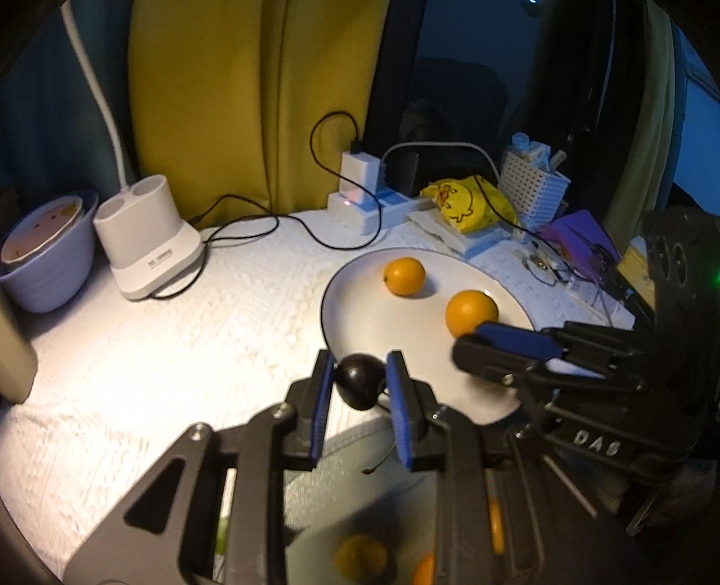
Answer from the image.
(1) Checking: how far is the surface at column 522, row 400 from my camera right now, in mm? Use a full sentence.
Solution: Seen from the camera, the surface at column 522, row 400 lies at a depth of 104 millimetres.
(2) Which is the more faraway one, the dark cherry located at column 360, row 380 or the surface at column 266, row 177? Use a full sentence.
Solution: Between the surface at column 266, row 177 and the dark cherry located at column 360, row 380, the one that lies farther from the camera is the surface at column 266, row 177.
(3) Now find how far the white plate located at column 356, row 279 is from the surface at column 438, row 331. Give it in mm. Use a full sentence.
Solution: A straight line from the surface at column 438, row 331 to the white plate located at column 356, row 279 would be 80 millimetres long.
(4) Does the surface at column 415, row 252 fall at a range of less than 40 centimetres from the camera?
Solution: yes
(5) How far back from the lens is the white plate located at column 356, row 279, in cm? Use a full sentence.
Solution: Relative to the camera, the white plate located at column 356, row 279 sits at a depth of 22.9 centimetres.
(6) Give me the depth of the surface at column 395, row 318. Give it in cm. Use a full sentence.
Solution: The camera sees the surface at column 395, row 318 at a depth of 22.3 centimetres.
